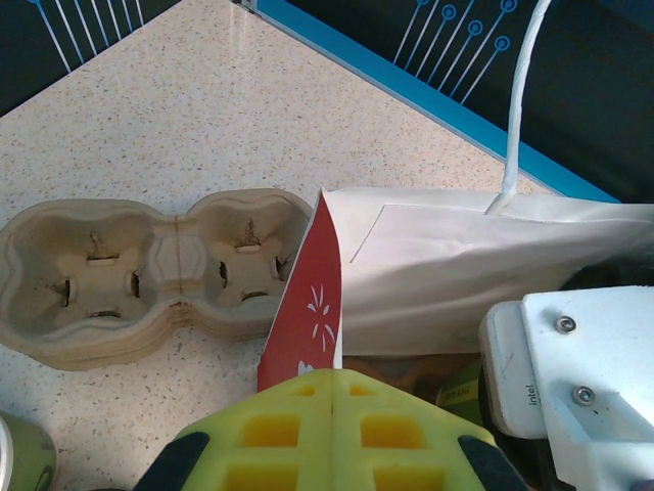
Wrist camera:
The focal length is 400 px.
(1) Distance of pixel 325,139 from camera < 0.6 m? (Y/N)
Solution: Y
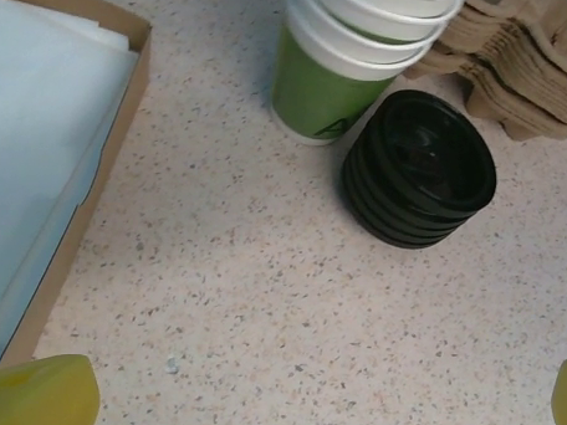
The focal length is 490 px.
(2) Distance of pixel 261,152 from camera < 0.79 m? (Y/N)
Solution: Y
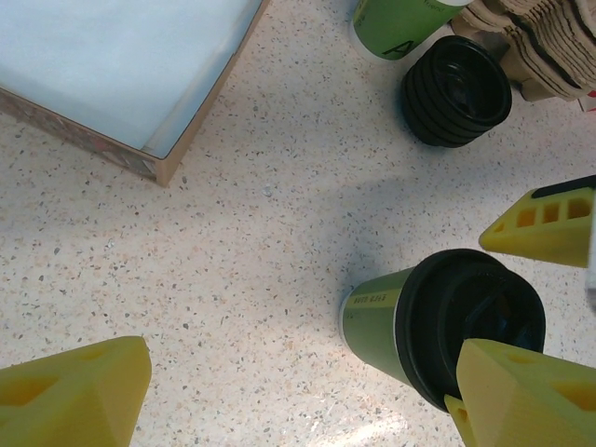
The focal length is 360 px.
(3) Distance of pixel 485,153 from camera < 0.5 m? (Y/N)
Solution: Y
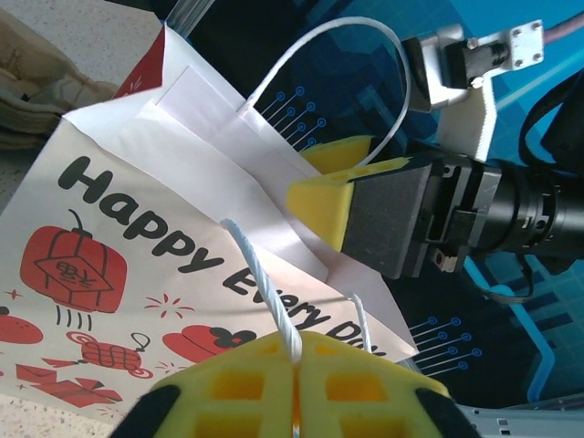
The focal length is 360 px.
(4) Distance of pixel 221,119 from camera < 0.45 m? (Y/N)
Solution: Y
